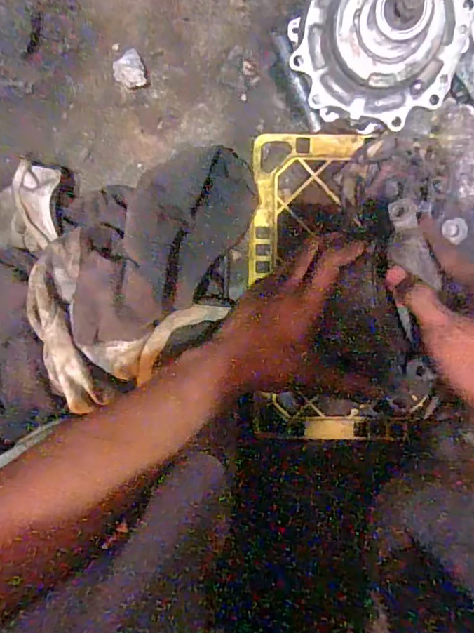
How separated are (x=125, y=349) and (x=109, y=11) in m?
0.348

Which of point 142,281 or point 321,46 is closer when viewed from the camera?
point 321,46

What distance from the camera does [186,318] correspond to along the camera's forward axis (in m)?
0.486

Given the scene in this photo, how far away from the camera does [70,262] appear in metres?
0.423

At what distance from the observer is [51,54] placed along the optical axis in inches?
18.95

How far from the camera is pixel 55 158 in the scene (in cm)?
48.4

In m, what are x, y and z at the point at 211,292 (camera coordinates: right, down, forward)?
(-0.027, -0.025, 0.486)

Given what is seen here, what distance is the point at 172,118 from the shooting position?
1.574 ft

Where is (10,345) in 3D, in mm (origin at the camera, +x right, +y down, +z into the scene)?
(-222, 29, 449)

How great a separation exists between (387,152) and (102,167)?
297 millimetres

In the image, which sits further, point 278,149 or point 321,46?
point 278,149

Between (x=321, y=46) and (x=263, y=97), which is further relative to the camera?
(x=263, y=97)

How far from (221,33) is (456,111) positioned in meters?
0.249

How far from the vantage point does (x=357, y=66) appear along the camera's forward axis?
329mm

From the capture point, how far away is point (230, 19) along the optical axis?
0.466 m

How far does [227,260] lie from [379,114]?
0.656ft

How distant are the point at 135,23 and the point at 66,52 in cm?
7.9

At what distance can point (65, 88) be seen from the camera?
0.483 metres

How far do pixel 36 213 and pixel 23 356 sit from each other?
0.473 ft

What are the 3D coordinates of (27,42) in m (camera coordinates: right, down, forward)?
(-0.219, -0.286, 0.479)

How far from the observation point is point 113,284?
1.402 ft
